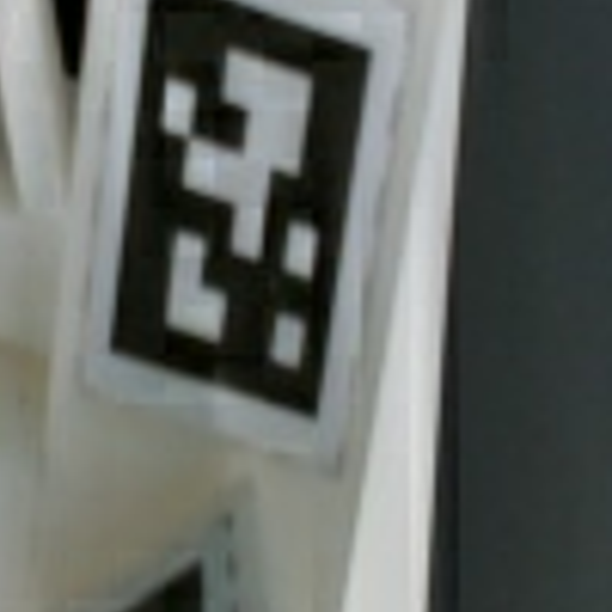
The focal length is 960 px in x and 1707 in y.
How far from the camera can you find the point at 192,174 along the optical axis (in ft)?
0.324

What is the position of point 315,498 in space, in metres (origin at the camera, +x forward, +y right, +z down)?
(0.106, 0.001, 0.012)

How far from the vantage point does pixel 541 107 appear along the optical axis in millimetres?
197

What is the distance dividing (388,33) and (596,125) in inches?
4.34

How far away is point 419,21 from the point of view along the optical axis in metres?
0.100

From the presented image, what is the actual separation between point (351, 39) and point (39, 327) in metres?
0.040

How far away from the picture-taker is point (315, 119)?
0.327ft

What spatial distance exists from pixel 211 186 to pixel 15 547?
31 millimetres

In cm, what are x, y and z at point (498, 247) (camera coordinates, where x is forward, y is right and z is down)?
(20.1, 3.8, -0.6)

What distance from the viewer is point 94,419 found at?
101mm

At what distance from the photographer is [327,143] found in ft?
0.329

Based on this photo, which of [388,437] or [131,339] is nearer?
[131,339]

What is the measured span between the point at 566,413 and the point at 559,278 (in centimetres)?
1.7

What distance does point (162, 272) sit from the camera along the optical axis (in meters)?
0.100

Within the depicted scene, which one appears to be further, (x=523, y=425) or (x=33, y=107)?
(x=523, y=425)

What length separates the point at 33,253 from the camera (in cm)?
10.7

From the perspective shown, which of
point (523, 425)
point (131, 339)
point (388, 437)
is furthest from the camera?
point (523, 425)

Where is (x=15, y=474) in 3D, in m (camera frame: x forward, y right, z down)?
(0.101, -0.031, 0.010)

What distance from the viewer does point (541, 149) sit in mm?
198

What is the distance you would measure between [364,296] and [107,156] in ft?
0.092

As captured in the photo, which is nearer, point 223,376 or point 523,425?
point 223,376

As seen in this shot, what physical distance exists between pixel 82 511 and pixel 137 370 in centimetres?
1.1

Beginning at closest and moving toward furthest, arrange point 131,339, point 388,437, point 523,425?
1. point 131,339
2. point 388,437
3. point 523,425
